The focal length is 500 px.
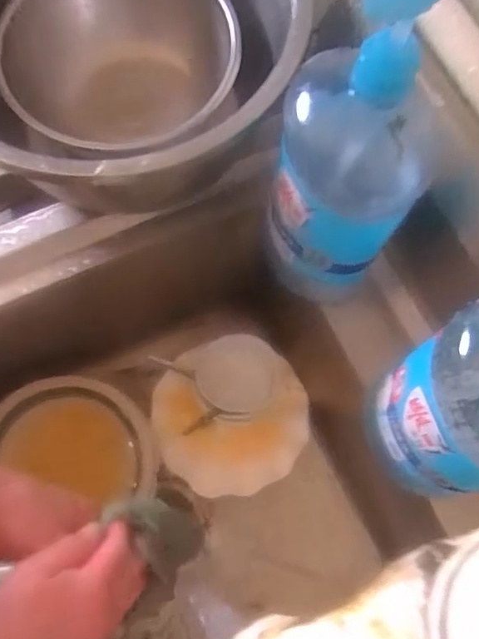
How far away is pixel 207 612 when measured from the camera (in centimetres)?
60.5

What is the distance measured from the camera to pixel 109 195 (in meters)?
0.502

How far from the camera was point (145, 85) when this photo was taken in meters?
0.577

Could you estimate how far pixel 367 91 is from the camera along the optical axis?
1.085 feet

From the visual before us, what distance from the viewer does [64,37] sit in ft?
1.773

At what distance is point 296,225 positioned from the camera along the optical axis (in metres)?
0.415

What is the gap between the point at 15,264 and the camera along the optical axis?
498mm

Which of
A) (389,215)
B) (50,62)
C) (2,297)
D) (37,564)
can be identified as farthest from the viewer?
(50,62)

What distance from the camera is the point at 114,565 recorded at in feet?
1.147

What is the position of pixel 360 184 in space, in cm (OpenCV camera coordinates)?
(8.1, -8.9, 35.0)

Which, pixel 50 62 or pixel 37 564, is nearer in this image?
pixel 37 564

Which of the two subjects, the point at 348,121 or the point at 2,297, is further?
the point at 2,297

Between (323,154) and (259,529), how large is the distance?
49.0cm

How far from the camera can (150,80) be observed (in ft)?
1.884

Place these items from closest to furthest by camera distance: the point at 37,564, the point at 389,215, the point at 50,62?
1. the point at 37,564
2. the point at 389,215
3. the point at 50,62

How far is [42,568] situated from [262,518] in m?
0.396

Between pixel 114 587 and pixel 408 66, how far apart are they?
0.393 m

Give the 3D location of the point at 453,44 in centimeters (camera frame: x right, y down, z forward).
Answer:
(13.9, -17.7, 35.1)

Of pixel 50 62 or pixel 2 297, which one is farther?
pixel 50 62

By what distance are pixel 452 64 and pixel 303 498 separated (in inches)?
20.58

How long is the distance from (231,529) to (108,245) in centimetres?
40.8

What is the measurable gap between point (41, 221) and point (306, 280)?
10.39 inches

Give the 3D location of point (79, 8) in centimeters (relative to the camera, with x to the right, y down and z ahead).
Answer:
(-16.1, -30.7, 53.1)
